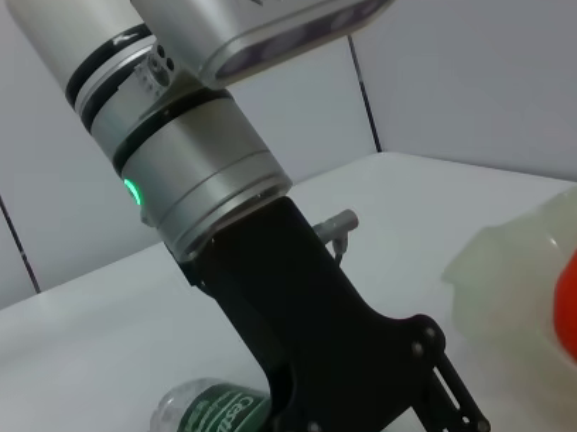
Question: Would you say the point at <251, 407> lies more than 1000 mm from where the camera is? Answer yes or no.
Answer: No.

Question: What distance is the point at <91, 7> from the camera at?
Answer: 325 mm.

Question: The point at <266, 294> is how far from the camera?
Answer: 301 mm.

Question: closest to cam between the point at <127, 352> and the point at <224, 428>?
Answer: The point at <224, 428>.

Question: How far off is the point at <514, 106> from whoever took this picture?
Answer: 745 mm.

